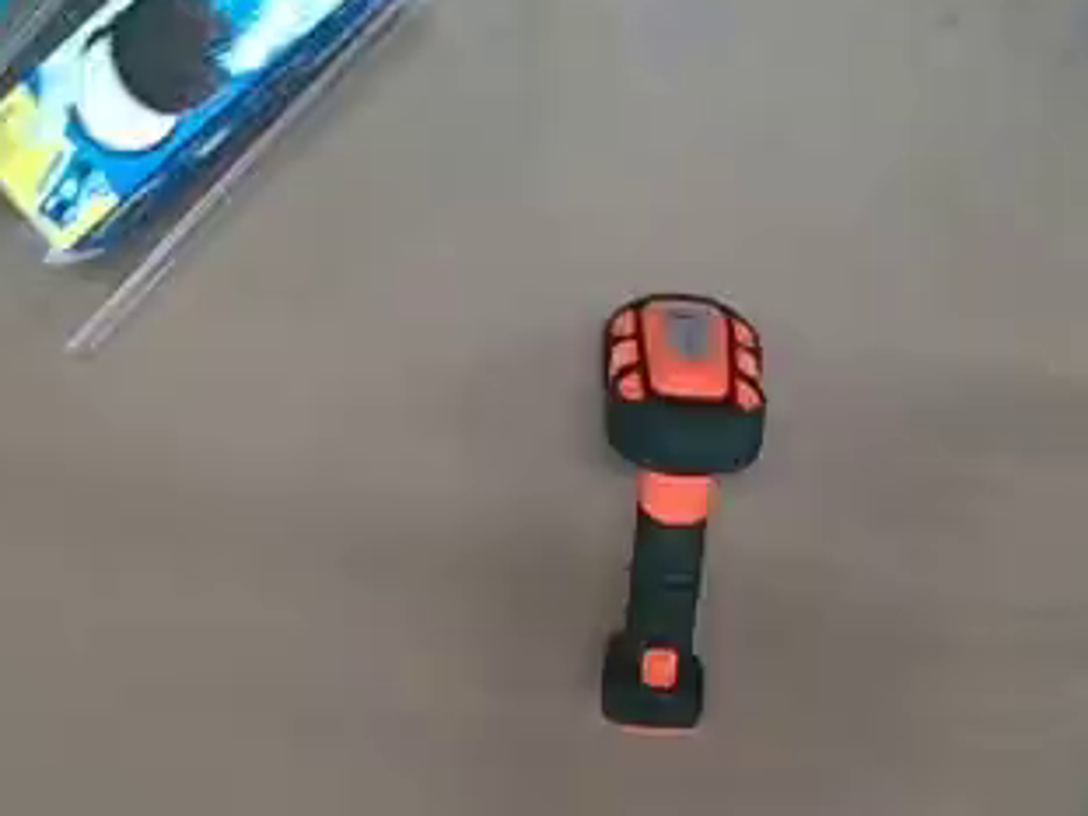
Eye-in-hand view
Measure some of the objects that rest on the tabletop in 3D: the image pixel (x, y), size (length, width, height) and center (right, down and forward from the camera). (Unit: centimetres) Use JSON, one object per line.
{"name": "orange black barcode scanner", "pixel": [683, 376], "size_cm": [19.0, 6.8, 8.9], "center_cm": [6.1, 4.8, 62.5]}

